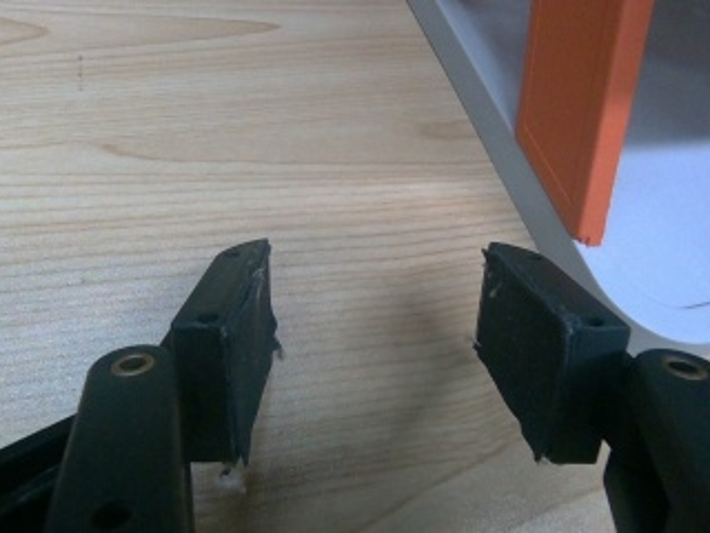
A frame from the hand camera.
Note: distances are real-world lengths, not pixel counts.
[request] Measure how far point (340, 276) and point (125, 149) are from each other. Use a full sentence.
[reply] Measured point to point, point (340, 276) and point (125, 149) are 6.7 cm apart.
[request] Depth reading at point (340, 276)? Tell me briefly.
[reply] The distance between the lens and point (340, 276) is 11.8 cm.
[request] Give an estimate of the distance between point (69, 343) and point (364, 347). Use a full sentence.
[reply] Measured point to point, point (69, 343) and point (364, 347) are 6.3 cm apart.
[request] How far is point (265, 225) from where the picture was taken? Use a full sentence.
[reply] From where the picture was taken, point (265, 225) is about 12.1 cm away.
